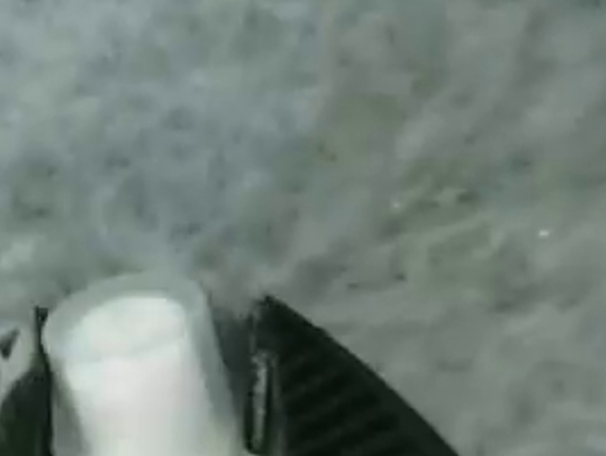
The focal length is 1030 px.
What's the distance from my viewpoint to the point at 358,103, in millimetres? 108
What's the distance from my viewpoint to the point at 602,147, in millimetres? 115
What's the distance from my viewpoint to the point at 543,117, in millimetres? 112
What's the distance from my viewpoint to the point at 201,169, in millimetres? 108
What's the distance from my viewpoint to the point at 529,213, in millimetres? 116
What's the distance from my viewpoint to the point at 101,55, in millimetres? 102
